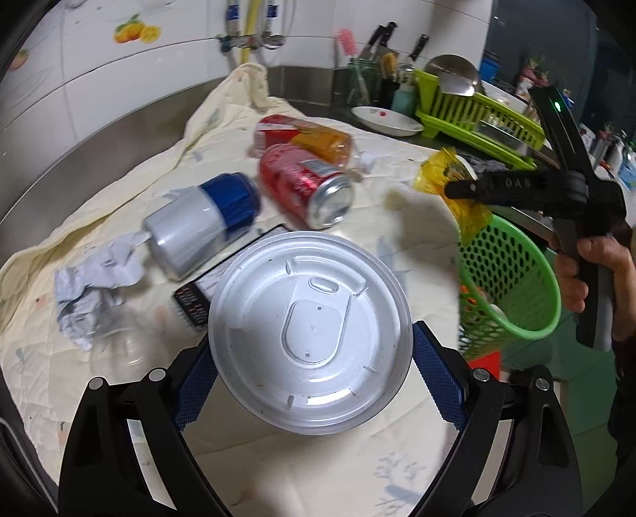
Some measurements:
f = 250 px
<question>Has the utensil jar located at (x=354, y=84) got more than 60 inches of space between it and the camera?</question>
<answer>No.</answer>
<question>Tell me if the dark small box located at (x=195, y=298) is nearer to the camera than 5 inches.</question>
<answer>No.</answer>
<question>distance camera the red cola can located at (x=306, y=186)</question>
<answer>8.9 inches.</answer>
<question>depth of the spot at (x=514, y=249) relative to the white plastic lid located at (x=310, y=338), how much more</question>
<answer>11.4 inches.</answer>
<question>Which lies at a shorter distance from the camera: the spot at (x=230, y=343) or the spot at (x=491, y=201)?</question>
<answer>The spot at (x=230, y=343).</answer>
<question>Tell me the distance from the viewpoint to the spot at (x=302, y=214).</question>
<answer>9.4 inches.</answer>
<question>What's the depth of the spot at (x=348, y=371) in this frame?</question>
<answer>4.1 inches.</answer>
